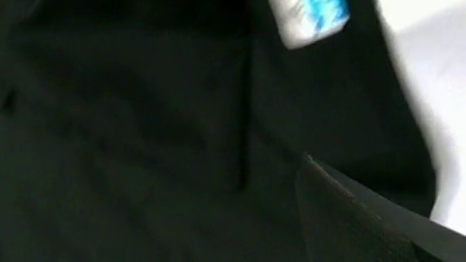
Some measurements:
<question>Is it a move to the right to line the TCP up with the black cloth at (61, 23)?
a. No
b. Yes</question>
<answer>a</answer>
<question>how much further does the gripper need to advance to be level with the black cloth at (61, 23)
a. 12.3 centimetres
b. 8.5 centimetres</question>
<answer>a</answer>
